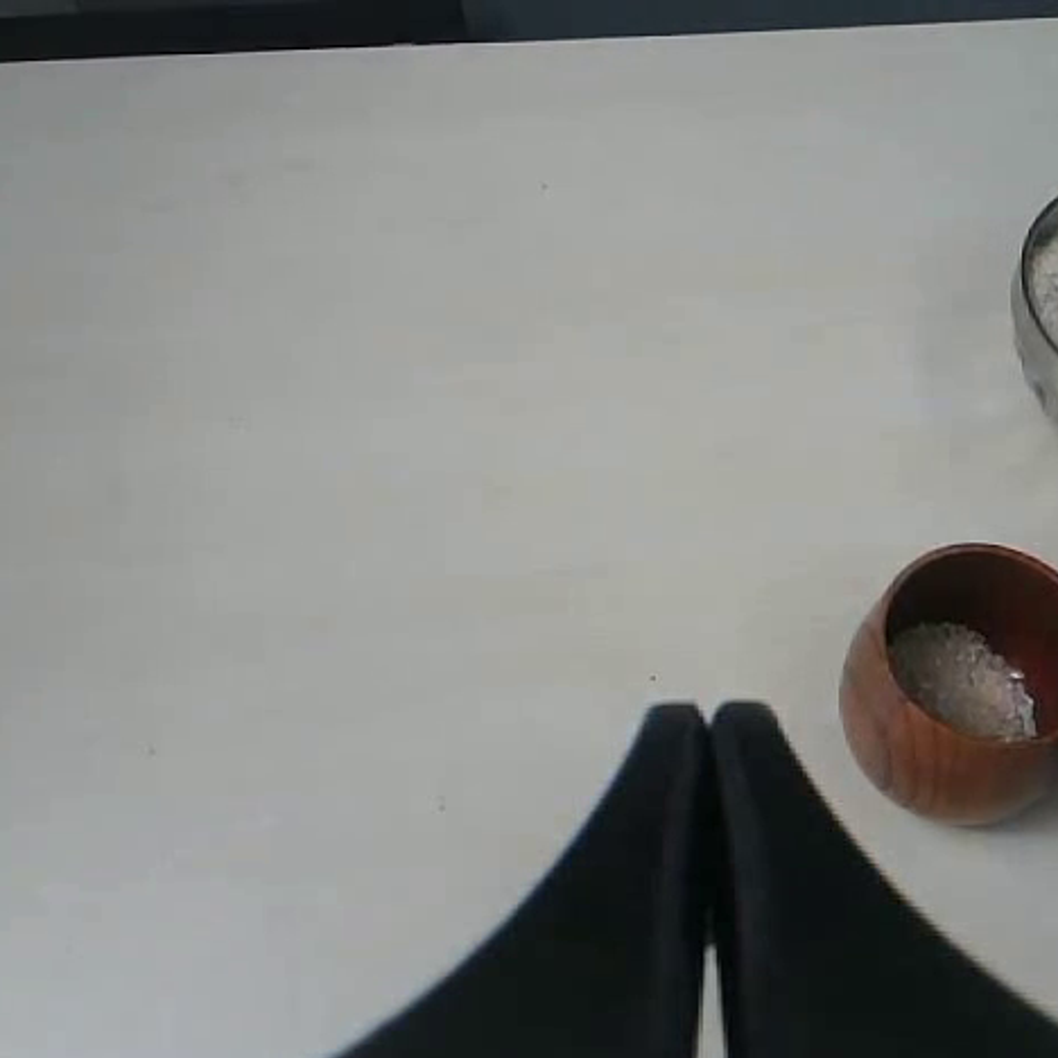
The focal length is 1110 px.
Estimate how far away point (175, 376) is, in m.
0.470
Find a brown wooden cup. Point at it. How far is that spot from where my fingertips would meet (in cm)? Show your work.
Where the fingertips would meet: pixel (709, 789), depth ≈ 12.0 cm
Brown wooden cup: pixel (937, 769), depth ≈ 32.6 cm
Forward = object depth - fingertip depth = 32.6 - 12.0 = 20.6 cm
Right of the fingertips ≈ 6.9 cm
Down from the fingertips ≈ 4.9 cm
Distance = √(forward² + right² + down²) = √(20.6² + 6.9² + 4.9²) = 22.3 cm
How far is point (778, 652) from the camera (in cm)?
40.8
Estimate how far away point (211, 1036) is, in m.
0.336
